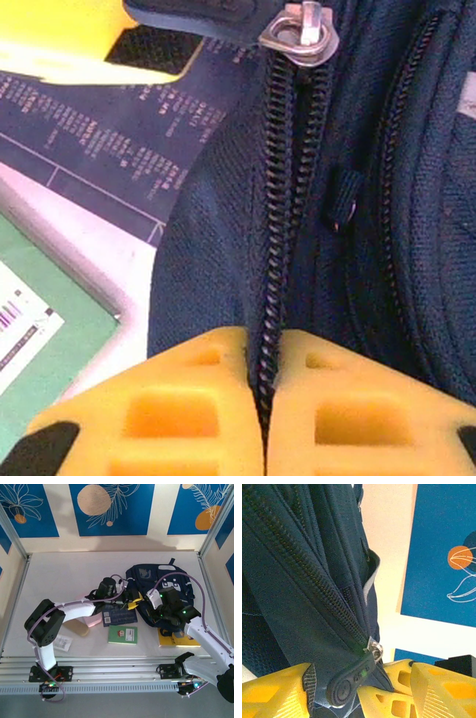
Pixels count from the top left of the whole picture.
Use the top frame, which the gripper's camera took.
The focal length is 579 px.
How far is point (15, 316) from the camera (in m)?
0.222
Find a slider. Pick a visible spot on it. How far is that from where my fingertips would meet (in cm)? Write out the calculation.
Where the fingertips would meet: pixel (267, 359), depth ≈ 9.4 cm
Slider: pixel (297, 28), depth ≈ 9.1 cm
Forward = object depth - fingertip depth = 9.1 - 9.4 = -0.3 cm
Right of the fingertips ≈ 0.5 cm
Down from the fingertips ≈ -5.3 cm
Distance = √(forward² + right² + down²) = √((-0.3)² + 0.5² + (-5.3)²) = 5.3 cm
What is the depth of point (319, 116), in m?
0.087
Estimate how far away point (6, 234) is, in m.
0.230
